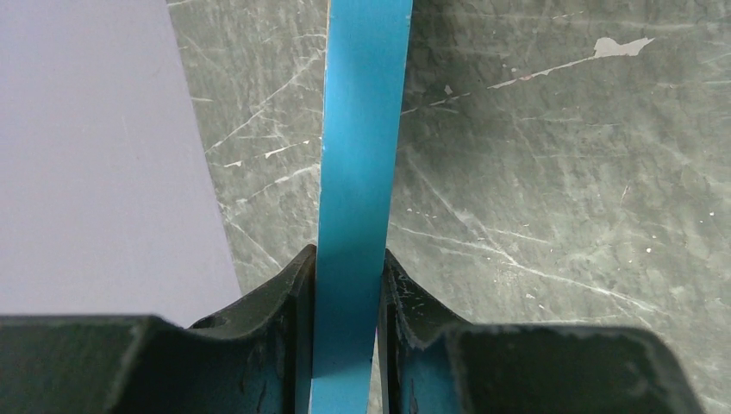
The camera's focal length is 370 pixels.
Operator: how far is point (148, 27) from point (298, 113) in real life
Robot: Roughly 324 mm in a straight line.
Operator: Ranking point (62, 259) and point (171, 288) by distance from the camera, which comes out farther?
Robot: Point (171, 288), it's more distant.
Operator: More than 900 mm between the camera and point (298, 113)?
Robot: No
